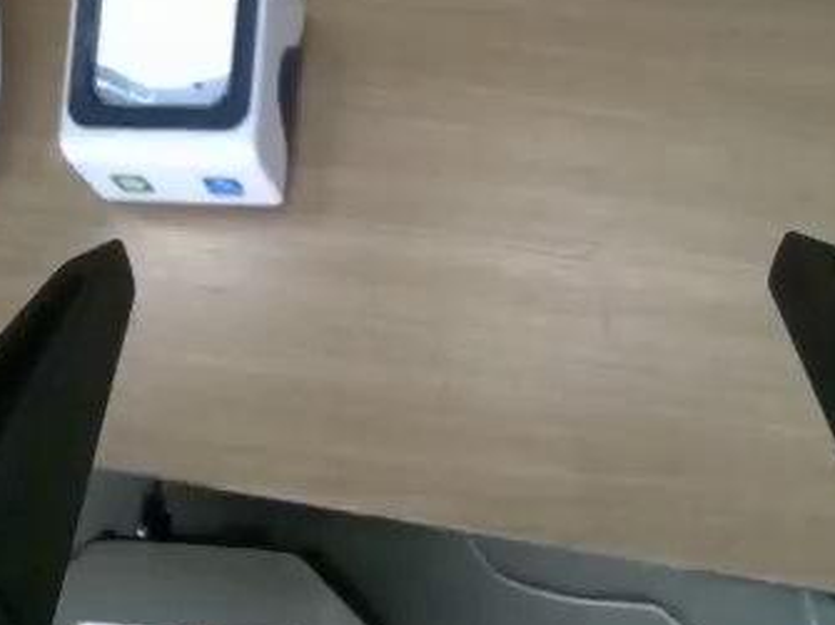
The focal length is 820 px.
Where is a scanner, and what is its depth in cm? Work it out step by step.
Position in the image: (175, 63)
Edge pixels: (67, 57), (298, 72)
Apparent size = √((298 − 67)² + (72 − 57)²) = 231 px
True size ≈ 10.8 cm
Distance = focal length × true size / apparent size = 820 × 10.8 / 231 = 38.3 cm
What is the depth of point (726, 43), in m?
0.410
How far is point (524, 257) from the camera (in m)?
0.395
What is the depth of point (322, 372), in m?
0.392
